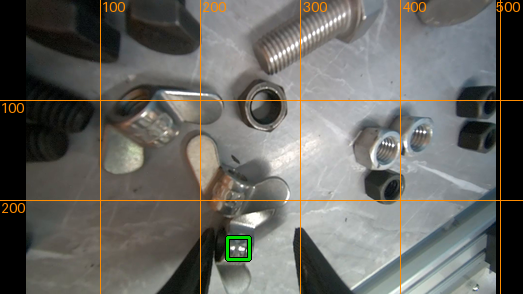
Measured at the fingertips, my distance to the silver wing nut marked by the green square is 0.013m.
